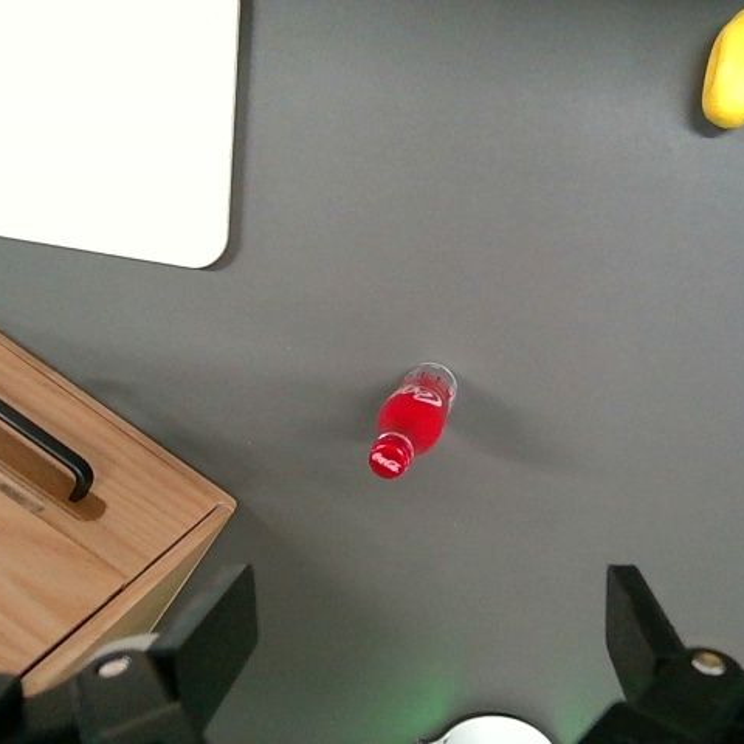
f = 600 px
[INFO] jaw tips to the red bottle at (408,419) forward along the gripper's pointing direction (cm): 30.8
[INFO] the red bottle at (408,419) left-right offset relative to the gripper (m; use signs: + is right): -0.033
